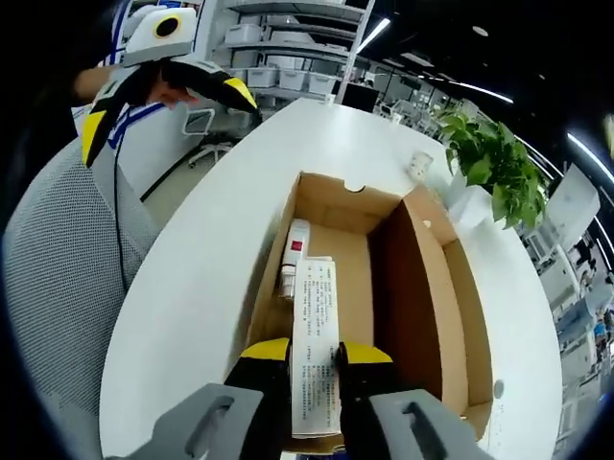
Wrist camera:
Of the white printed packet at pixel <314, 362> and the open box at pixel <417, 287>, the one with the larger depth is the open box.
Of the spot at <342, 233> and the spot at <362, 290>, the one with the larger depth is the spot at <342, 233>.
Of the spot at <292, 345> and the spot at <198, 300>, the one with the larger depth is the spot at <198, 300>.
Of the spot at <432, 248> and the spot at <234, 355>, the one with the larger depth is the spot at <432, 248>.
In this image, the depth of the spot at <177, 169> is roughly 156 cm.
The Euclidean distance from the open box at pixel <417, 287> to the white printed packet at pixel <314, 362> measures 14 cm.
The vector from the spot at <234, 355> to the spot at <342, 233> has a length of 23 cm.
